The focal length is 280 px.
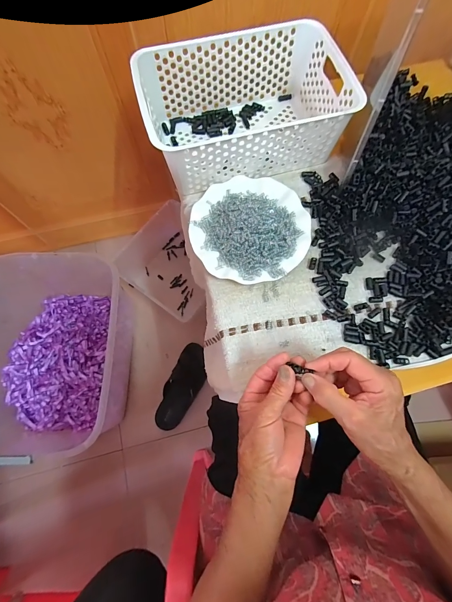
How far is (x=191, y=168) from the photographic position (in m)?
0.415

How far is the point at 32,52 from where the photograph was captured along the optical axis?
0.469m

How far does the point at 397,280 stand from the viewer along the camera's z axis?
16.74 inches

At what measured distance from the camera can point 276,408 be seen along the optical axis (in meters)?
0.297

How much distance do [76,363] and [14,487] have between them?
14.98 inches

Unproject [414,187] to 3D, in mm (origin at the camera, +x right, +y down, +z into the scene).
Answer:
(282, -171, 424)

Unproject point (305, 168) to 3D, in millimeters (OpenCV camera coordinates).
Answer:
(137, -229, 488)

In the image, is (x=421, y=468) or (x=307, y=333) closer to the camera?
(x=421, y=468)

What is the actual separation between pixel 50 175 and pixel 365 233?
2.401 feet

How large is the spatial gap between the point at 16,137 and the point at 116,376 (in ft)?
1.996

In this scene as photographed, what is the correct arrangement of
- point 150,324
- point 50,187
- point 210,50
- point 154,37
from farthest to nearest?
point 150,324
point 50,187
point 154,37
point 210,50

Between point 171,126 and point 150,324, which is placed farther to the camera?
point 150,324

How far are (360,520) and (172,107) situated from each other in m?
0.695

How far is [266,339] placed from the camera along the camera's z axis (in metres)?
0.407

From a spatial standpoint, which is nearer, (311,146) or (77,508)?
(311,146)

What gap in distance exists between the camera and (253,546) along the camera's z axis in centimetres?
28.0

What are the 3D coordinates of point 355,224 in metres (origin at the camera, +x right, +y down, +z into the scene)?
(0.201, -0.119, 0.441)

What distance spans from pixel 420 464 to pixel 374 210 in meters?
0.344

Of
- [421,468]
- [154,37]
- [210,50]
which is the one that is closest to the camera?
[421,468]

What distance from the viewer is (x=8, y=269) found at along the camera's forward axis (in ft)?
2.896

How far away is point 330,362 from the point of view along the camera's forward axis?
0.970 feet

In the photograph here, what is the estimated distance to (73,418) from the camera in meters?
0.778

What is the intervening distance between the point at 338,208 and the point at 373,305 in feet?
0.523
